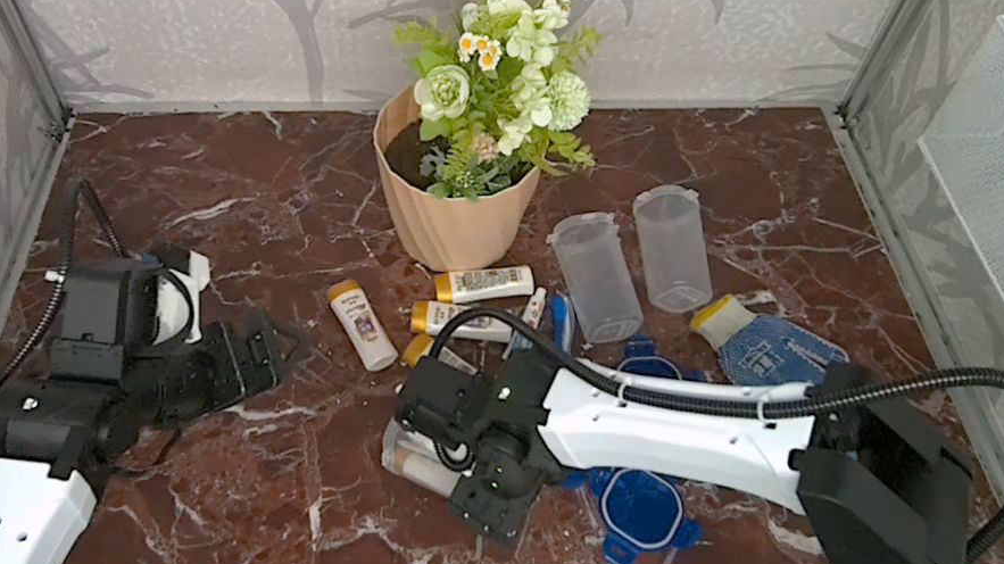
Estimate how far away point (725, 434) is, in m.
0.50
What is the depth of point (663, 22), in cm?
117.1
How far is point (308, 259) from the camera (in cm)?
106.8
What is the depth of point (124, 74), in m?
1.23
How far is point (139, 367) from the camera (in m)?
0.62
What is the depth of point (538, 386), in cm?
60.6
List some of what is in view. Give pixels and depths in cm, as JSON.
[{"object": "green white artificial flowers", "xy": [511, 91], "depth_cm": 86.1}]
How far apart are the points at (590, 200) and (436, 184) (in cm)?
31.4
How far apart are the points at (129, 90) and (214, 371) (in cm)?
70.5
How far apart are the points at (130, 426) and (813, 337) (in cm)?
78.6
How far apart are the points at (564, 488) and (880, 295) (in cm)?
48.3
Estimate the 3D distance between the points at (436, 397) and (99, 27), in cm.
77.5
